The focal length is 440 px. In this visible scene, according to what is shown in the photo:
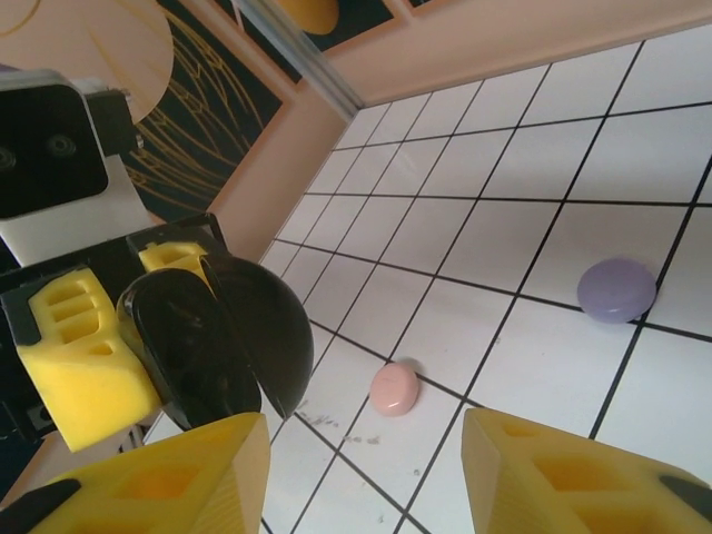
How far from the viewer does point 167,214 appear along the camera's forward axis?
0.748 metres

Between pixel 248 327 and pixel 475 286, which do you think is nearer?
pixel 248 327

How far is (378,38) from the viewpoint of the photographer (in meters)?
0.697

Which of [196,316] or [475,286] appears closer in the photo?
[196,316]

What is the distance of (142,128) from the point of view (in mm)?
709

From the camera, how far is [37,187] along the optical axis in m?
0.152

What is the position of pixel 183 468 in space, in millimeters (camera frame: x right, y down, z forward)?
(-28, 32, 70)

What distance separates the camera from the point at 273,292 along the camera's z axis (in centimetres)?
12.3

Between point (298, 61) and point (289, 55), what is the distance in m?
0.020

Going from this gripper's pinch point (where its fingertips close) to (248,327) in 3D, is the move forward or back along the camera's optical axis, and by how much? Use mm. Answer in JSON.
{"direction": "forward", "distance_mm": 21}

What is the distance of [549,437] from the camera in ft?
0.246

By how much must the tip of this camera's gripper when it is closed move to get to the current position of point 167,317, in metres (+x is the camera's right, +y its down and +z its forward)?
(-0.048, -0.023, 0.014)

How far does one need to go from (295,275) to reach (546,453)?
1.996 ft

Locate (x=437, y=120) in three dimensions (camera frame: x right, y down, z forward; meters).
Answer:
(0.117, -0.215, 0.624)

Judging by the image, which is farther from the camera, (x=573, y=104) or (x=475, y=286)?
(x=573, y=104)

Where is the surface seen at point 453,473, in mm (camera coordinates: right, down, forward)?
(74, 154, 333)

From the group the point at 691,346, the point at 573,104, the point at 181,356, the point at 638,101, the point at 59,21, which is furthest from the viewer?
the point at 59,21

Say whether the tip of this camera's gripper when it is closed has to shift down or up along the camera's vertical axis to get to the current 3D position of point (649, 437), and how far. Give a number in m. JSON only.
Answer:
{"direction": "down", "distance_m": 0.066}

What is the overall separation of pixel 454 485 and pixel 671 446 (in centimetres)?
14.5

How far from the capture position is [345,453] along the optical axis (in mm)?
414

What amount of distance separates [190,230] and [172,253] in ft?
0.056

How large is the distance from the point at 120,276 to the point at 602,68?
501mm

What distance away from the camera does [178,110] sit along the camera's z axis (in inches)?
28.88

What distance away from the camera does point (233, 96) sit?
0.778 metres

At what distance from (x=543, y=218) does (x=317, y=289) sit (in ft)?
1.010

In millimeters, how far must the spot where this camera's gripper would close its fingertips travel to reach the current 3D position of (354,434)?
349

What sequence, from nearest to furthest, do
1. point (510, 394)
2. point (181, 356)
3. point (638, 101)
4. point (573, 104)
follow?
point (181, 356), point (510, 394), point (638, 101), point (573, 104)
